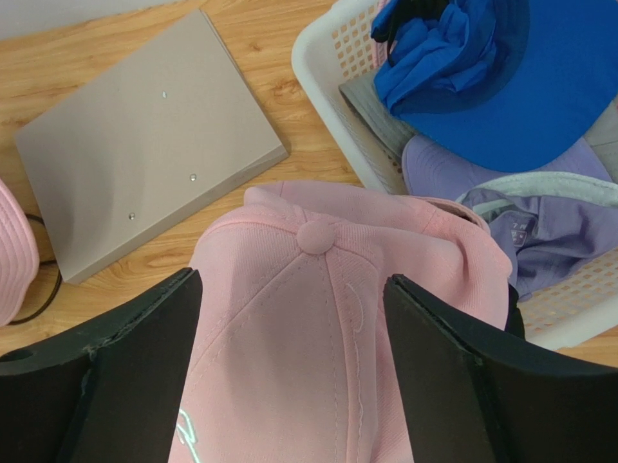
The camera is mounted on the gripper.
A horizontal line sweeps down the photo from the top edge. Which of the lavender cap located at (x=543, y=226) or the blue cap located at (x=543, y=78) does it touch first?
(A) the lavender cap
(B) the blue cap
Answer: B
If the robot was trying to centre the blue cap located at (x=543, y=78), did its aim overshoot to the right?
(A) yes
(B) no
Answer: B
Seen from the wrist camera, should the robot steer its gripper right or left to approach the blue cap located at (x=543, y=78)?
(A) right
(B) left
Answer: A
